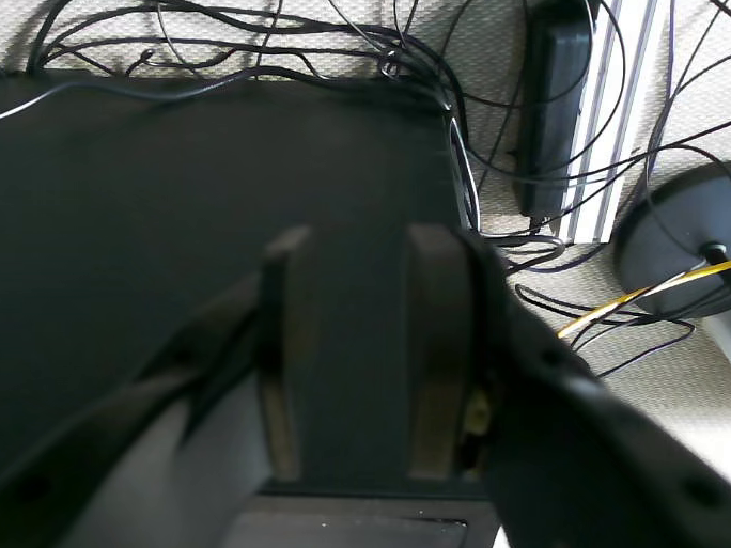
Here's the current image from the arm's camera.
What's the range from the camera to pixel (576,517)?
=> 7.2 cm
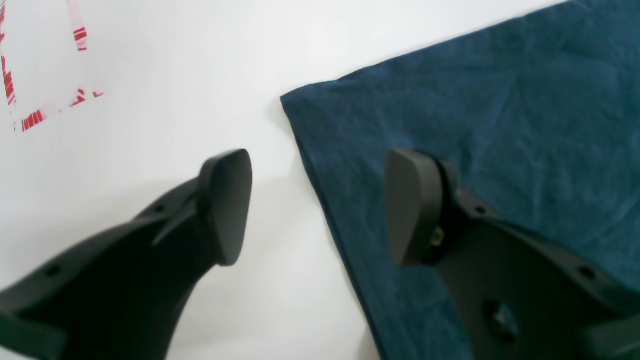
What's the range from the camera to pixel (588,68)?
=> 13.4 cm
